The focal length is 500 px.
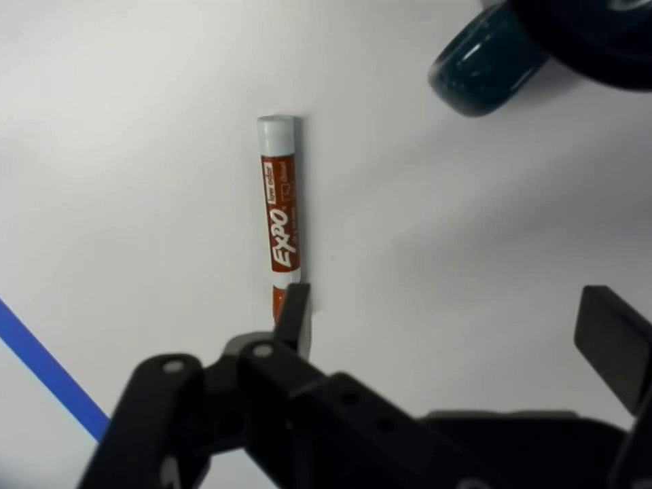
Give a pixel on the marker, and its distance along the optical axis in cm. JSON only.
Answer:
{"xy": [281, 214], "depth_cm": 25.8}

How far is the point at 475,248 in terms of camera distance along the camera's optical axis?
0.269m

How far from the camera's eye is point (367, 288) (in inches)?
11.42

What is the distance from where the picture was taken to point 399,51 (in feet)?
0.777

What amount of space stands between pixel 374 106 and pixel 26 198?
21.3cm

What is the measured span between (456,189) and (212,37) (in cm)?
14.5

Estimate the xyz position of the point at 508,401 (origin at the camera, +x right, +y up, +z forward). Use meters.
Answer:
(0.113, -0.097, 0.303)

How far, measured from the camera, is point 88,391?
359 mm

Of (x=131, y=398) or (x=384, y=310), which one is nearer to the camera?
(x=131, y=398)

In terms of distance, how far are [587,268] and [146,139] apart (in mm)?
250

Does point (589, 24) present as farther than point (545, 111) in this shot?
No

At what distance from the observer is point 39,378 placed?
14.24 inches

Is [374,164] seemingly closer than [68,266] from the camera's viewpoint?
Yes

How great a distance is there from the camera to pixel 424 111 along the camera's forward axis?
0.805 ft

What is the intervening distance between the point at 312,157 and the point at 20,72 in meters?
0.162

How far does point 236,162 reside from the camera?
273 millimetres

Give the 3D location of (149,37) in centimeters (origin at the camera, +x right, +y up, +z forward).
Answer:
(-8.8, 10.4, 25.4)

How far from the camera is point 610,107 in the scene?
0.230m
